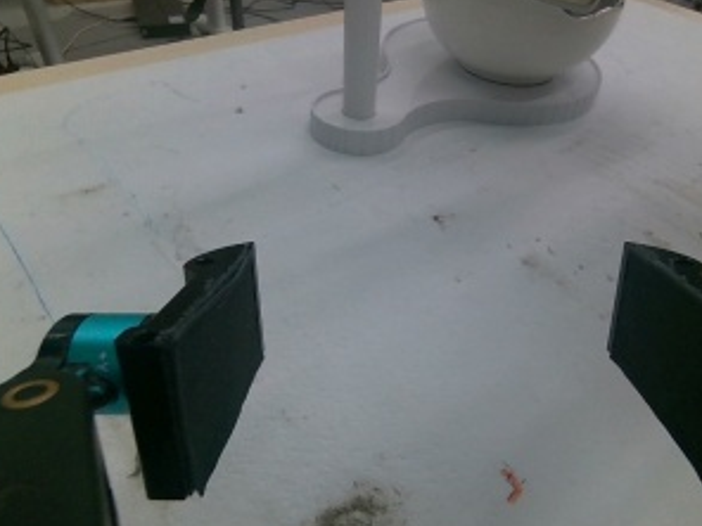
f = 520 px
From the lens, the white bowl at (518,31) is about 309 mm away.
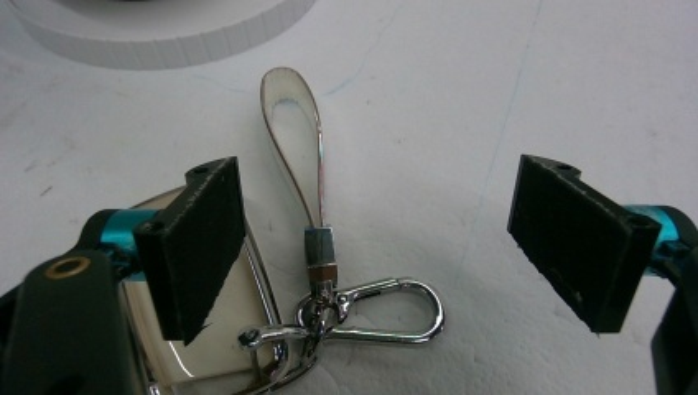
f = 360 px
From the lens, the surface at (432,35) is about 186 mm away.
